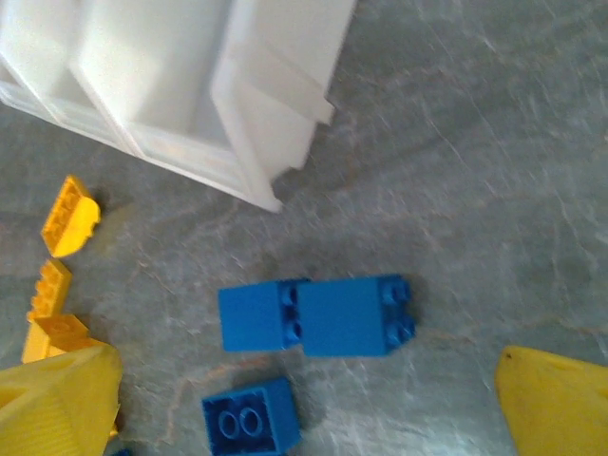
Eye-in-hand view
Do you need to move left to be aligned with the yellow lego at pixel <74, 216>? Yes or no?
yes
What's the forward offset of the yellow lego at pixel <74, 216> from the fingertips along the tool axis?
20.1 cm
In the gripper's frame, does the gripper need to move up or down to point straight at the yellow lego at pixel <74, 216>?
down
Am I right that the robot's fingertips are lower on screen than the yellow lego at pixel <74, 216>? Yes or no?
yes
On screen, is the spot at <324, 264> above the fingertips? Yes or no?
yes
